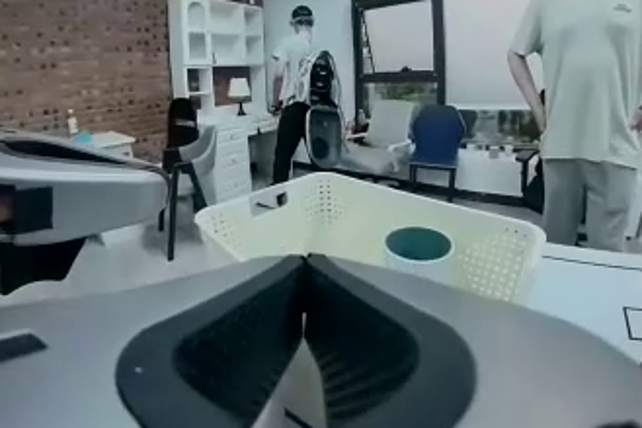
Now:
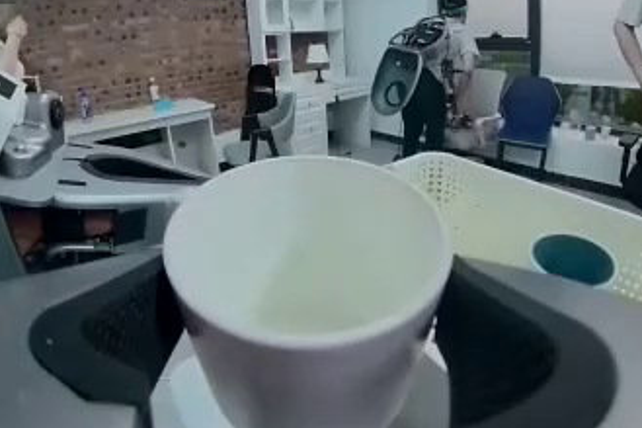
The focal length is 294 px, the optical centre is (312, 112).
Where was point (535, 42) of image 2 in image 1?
[441, 73]
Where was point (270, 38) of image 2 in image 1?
[192, 71]
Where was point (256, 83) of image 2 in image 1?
[177, 116]
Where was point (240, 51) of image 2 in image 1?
[162, 84]
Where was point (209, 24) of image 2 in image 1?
[131, 56]
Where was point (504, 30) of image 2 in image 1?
[413, 64]
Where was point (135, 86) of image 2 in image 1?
[53, 118]
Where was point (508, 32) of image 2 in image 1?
[417, 65]
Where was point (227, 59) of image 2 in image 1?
[148, 92]
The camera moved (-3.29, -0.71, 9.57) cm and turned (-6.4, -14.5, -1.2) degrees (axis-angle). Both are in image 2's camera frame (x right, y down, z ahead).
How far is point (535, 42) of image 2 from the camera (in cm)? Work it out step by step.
In image 1: (441, 73)
Lens distortion: too large to triangulate
Depth: about 208.2 cm
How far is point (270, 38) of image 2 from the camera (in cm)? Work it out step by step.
In image 1: (192, 71)
Lens distortion: small
Without the rotation = (192, 71) rotated by (6.4, 14.5, 1.2) degrees = (272, 39)
Shift in x = 272 - 270 = 2 px, too small to triangulate
Depth: about 276.7 cm
